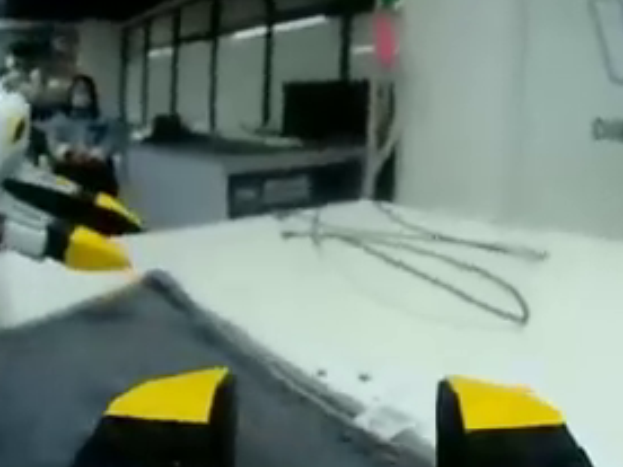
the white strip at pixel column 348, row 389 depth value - 1.1 ft
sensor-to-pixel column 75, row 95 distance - 10.7 ft
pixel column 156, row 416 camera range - 0.3 ft
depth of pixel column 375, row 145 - 9.0 ft
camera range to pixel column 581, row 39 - 6.7 ft
